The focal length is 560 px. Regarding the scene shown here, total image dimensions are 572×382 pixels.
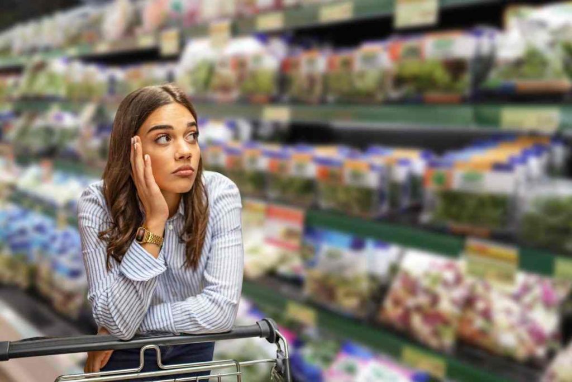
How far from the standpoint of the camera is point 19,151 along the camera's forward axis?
12.1ft

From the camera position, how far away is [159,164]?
0.46 meters

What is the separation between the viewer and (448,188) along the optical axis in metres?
1.54

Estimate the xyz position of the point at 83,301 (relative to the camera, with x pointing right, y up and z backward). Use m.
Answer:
(-0.93, -0.51, -2.56)

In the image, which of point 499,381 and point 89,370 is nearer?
point 89,370

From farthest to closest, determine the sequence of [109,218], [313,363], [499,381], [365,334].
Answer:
[313,363] > [365,334] > [499,381] > [109,218]

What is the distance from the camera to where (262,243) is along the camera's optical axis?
7.19ft

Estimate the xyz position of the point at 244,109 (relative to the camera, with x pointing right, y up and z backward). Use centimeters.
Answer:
(-16, 31, -214)

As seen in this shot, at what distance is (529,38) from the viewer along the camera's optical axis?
1410 millimetres

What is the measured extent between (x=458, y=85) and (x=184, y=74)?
1320 millimetres

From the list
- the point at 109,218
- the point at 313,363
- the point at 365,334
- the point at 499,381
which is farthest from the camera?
the point at 313,363

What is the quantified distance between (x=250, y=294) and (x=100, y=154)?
1328 millimetres

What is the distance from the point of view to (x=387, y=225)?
1645mm

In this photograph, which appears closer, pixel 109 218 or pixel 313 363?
pixel 109 218

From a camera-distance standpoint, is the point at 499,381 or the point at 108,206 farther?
the point at 499,381

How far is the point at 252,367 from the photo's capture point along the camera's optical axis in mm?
1854

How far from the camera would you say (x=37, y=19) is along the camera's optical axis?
3.74 m

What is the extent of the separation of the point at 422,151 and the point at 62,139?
2187mm

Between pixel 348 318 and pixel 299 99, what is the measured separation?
0.78 meters

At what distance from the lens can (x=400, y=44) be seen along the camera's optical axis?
5.55ft

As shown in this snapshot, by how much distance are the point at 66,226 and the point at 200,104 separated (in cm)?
108

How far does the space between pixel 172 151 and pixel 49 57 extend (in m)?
3.48

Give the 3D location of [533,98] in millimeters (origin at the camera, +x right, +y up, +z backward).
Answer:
(624, 233, -1410)
